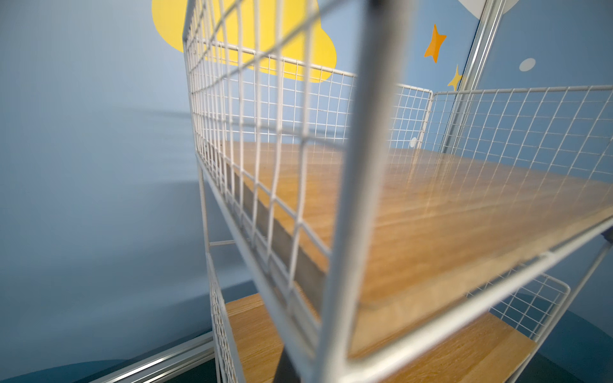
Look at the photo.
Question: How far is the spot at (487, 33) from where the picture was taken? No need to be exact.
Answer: Approx. 53 centimetres.

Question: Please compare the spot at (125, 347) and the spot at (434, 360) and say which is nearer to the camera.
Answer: The spot at (434, 360).

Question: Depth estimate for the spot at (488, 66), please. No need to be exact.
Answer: Approx. 55 centimetres.

